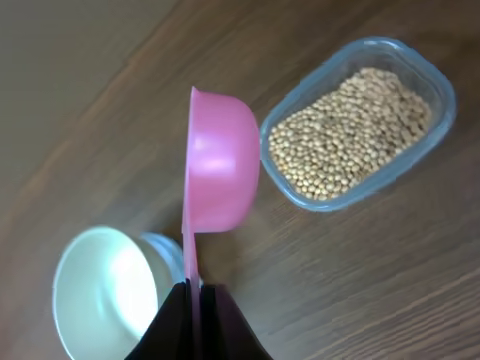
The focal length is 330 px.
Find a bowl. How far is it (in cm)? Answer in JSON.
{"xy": [380, 53], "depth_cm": 29.2}
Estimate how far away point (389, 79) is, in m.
0.308
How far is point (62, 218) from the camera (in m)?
0.583
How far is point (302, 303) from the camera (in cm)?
35.6
